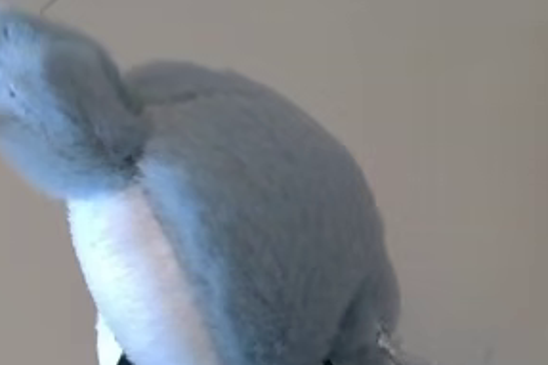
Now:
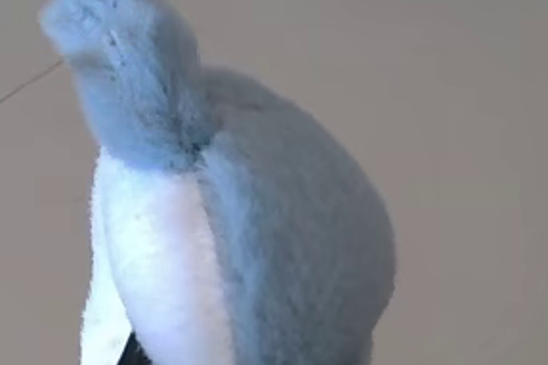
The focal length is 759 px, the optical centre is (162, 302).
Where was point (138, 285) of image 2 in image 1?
moved
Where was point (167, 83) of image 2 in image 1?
moved
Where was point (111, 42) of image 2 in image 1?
moved
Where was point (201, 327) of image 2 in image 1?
moved
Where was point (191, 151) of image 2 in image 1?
moved
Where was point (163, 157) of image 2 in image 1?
moved
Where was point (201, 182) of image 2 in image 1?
moved
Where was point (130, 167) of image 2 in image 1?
moved
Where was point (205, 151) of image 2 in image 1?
moved
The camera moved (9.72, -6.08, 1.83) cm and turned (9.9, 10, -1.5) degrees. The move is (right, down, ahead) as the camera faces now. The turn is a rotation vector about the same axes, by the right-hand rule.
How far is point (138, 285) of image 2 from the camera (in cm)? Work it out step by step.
Same point in image 1: it moved, so can't triangulate
Estimated depth ≈ 9.1 cm
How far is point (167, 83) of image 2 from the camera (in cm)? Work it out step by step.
Same point in image 1: it moved, so can't triangulate
Estimated depth ≈ 8.9 cm
